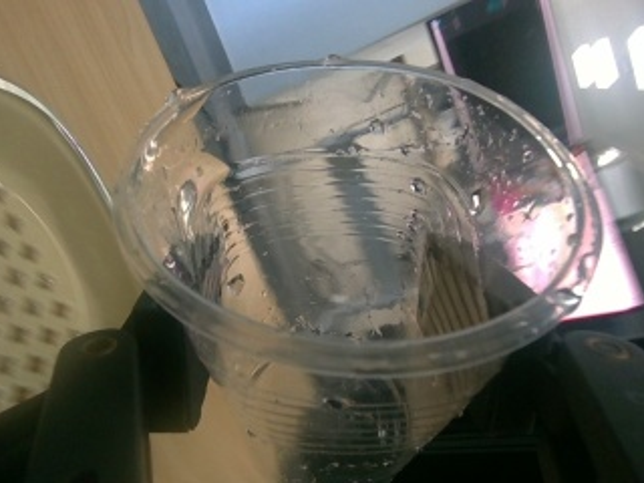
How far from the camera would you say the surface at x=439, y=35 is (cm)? 160.2 centimeters.
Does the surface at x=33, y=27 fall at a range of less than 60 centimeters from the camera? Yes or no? Yes.
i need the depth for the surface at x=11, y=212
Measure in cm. 15.4 centimeters.
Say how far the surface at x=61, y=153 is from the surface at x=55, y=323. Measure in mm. 65 millimeters.
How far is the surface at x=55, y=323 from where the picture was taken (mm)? 160 millimeters.
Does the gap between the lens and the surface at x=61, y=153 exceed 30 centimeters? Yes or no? No.
